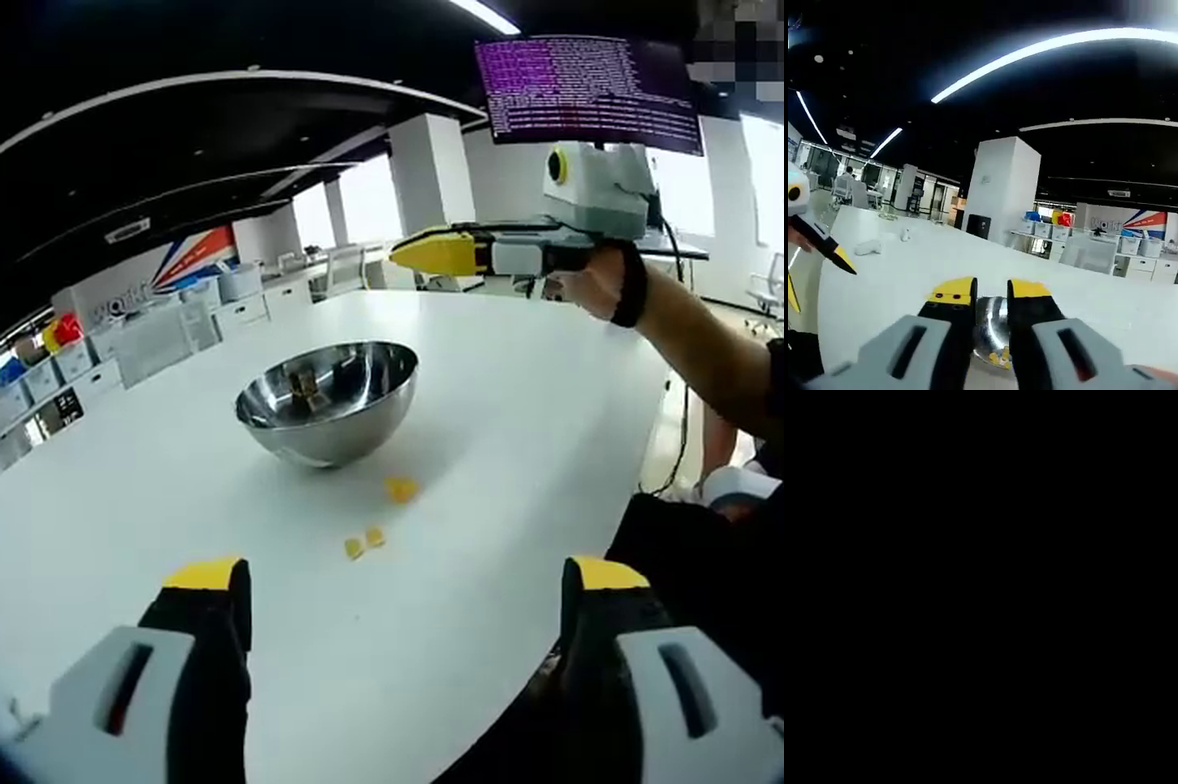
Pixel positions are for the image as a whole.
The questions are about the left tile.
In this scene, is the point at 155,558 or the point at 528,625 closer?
the point at 528,625

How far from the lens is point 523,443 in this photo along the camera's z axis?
0.342 metres

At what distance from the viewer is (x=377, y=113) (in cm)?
338.6

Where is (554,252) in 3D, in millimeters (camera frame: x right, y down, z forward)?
(105, -92, 195)

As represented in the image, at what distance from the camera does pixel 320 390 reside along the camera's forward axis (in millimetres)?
412

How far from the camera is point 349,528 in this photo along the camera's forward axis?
285mm

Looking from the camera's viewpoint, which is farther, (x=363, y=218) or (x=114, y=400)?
(x=363, y=218)

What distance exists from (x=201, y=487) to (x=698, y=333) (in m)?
0.560

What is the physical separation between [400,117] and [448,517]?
489.7cm

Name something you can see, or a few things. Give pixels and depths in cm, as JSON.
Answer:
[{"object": "QQ candy", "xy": [399, 488], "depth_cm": 32.1}, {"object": "stainless steel bowl", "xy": [327, 400], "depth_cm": 41.0}]

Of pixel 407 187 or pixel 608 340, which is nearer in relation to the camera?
pixel 608 340

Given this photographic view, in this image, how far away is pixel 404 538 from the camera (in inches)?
10.41

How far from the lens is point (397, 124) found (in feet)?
11.416

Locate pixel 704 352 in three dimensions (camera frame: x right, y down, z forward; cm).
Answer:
(28.0, -3.8, 21.4)

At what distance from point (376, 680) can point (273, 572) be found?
0.131m

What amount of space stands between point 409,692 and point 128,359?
1.445 m

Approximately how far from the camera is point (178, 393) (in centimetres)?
72.5

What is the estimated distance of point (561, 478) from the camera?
0.282m
